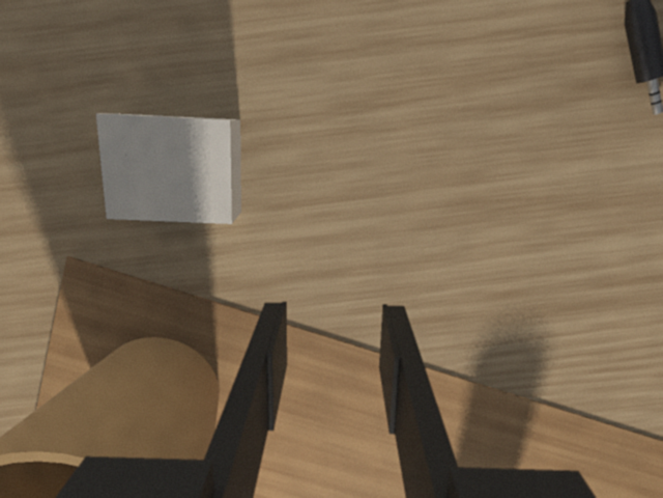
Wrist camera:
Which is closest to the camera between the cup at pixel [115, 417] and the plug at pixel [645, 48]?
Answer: The cup at pixel [115, 417] and the plug at pixel [645, 48] differ in depth, and the closer of them is the cup.
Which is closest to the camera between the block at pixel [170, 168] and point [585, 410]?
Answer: The block at pixel [170, 168] and point [585, 410] differ in depth, and the closer of them is the block at pixel [170, 168].
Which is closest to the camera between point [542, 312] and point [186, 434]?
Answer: Point [542, 312] and point [186, 434] differ in depth, and the closer of them is point [186, 434].
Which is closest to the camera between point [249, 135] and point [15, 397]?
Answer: Point [249, 135] and point [15, 397] differ in depth, and the closer of them is point [249, 135].
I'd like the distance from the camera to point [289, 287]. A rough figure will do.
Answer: Point [289, 287] appears at a camera distance of 192 millimetres.
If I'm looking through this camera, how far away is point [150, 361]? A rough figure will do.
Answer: The estimated depth of point [150, 361] from the camera is 173 millimetres.
